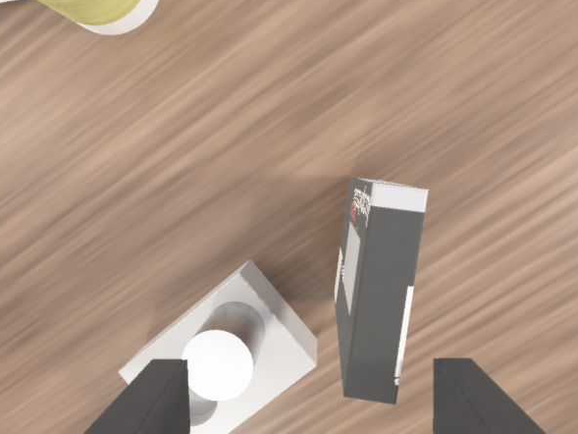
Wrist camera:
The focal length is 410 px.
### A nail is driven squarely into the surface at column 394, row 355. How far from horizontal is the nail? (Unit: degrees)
90 degrees.

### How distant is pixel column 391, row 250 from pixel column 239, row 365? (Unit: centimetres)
8.2cm.

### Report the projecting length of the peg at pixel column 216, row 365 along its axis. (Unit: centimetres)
3.5cm.

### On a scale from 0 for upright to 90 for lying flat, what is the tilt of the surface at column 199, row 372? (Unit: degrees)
90 degrees.

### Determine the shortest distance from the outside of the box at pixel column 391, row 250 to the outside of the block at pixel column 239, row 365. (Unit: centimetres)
2.3cm.

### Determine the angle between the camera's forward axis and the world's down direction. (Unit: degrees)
8 degrees.

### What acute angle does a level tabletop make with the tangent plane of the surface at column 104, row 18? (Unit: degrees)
90 degrees.

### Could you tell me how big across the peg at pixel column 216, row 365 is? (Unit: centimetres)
2.9cm.

